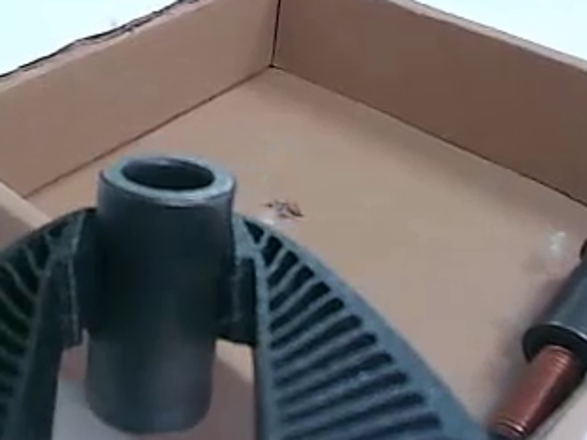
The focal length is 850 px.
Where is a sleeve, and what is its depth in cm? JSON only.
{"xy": [162, 318], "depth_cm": 11.6}
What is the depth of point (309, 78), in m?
0.31
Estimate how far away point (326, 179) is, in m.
0.26
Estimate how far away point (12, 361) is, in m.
0.09
